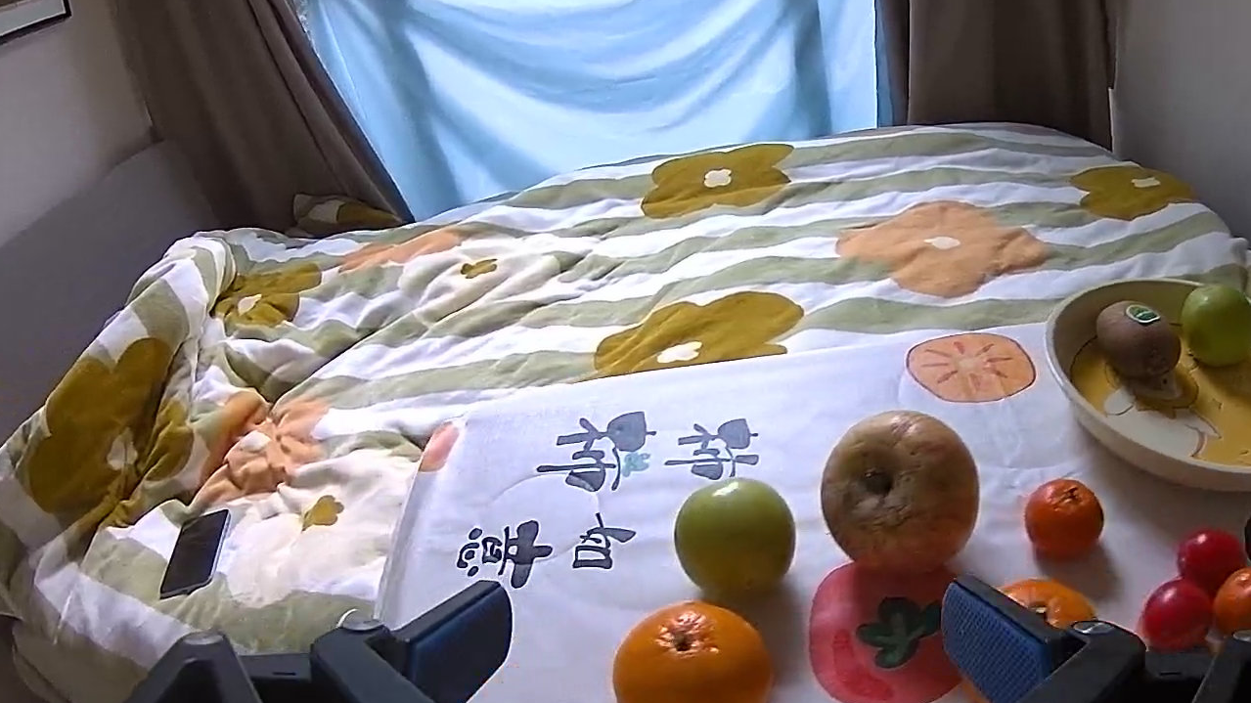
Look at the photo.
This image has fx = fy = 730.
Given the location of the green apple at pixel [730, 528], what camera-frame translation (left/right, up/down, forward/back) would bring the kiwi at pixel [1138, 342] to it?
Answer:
Left by 24.3 cm / down by 9.3 cm / back by 6.9 cm
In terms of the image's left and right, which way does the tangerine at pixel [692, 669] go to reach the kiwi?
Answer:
Right
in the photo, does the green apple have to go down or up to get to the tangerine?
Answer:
Down
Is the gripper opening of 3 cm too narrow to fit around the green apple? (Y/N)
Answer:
Y
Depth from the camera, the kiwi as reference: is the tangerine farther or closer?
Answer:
Closer
